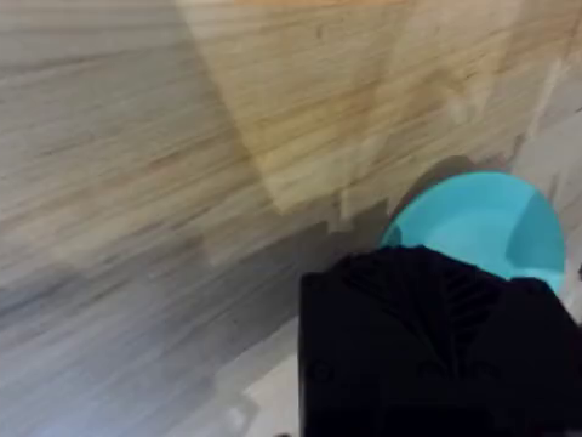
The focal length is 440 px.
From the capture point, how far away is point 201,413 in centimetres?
16.6

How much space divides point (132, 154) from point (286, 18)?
0.060 m

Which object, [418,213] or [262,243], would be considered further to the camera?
[418,213]

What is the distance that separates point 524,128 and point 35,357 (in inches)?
10.81

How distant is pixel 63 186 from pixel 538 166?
1.001 feet

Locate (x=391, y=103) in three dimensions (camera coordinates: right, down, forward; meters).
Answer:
(0.040, -0.046, 0.177)

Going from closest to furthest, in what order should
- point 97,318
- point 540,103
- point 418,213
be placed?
point 97,318 < point 418,213 < point 540,103

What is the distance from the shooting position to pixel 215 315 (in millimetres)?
153

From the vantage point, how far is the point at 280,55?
0.439ft

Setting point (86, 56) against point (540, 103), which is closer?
point (86, 56)

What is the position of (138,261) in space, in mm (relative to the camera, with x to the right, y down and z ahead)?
(-43, 12, 126)

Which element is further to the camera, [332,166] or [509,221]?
[509,221]

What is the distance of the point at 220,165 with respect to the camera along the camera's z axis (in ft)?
0.436

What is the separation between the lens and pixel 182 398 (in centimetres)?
15.7

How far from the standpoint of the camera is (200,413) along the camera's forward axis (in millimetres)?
166

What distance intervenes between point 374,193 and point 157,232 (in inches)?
3.89

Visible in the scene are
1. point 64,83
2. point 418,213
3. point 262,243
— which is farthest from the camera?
point 418,213

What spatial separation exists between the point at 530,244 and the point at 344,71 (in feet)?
0.463

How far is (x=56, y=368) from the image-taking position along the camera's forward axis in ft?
0.394

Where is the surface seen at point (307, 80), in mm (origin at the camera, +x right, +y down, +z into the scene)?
(5, -45, 144)

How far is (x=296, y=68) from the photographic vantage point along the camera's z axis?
13.9 centimetres

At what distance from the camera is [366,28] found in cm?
15.3

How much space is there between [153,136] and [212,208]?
0.030 m
